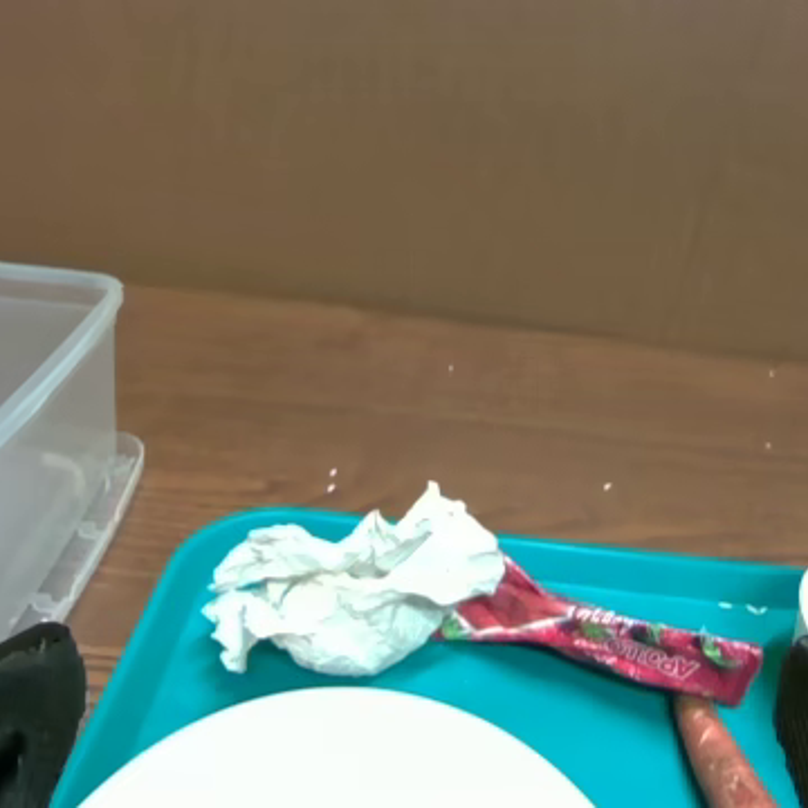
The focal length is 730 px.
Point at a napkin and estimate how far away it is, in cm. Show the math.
Position in the image: (349, 598)
Endpoints: (214, 628), (498, 552)
Span in pixels = sqrt((498 - 214)**2 + (628 - 552)**2) = 294 px
Real span ~ 11.1 cm
Depth = focal length * real span / span in pixels = 730 * 11.1 / 294 = 27.6 cm
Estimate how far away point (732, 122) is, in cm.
53.7
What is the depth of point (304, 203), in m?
0.578
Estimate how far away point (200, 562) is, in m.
0.323
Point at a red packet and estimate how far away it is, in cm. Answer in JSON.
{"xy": [678, 660], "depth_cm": 28.4}
